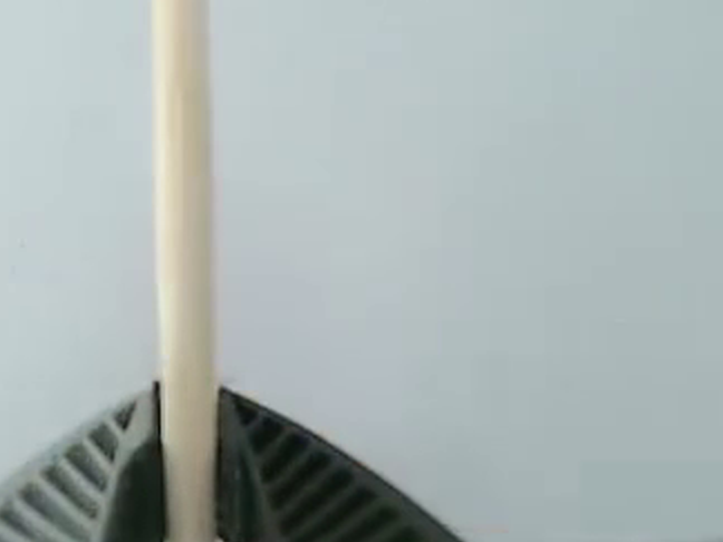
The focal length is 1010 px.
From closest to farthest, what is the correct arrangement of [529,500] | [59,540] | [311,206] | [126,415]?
[59,540] < [126,415] < [311,206] < [529,500]

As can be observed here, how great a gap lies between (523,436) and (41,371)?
0.228m

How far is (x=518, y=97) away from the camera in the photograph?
1.267 ft

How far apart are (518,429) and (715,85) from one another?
0.573ft

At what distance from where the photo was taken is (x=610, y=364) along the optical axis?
47.8 centimetres

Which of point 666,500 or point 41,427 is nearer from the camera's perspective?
point 41,427

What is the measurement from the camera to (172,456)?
117mm

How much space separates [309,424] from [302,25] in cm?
17.9

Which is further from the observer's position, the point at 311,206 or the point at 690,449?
the point at 690,449

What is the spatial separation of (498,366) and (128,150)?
0.200 meters

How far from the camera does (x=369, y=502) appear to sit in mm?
106

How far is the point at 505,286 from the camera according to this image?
434 mm

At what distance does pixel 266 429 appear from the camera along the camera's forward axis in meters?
0.119

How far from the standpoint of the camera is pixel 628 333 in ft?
1.547

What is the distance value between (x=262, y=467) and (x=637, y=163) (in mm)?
340

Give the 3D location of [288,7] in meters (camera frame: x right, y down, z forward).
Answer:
(-0.024, -0.089, 0.336)

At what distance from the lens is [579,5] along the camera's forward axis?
0.374 metres

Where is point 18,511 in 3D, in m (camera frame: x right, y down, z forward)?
(-0.034, 0.024, 0.098)

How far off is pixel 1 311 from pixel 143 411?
0.261m

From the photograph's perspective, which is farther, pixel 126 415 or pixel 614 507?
pixel 614 507

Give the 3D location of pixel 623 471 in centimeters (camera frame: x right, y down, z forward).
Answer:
(12.9, 10.0, 52.1)

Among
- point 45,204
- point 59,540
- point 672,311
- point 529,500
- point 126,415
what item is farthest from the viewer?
point 529,500

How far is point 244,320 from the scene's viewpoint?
0.398 m
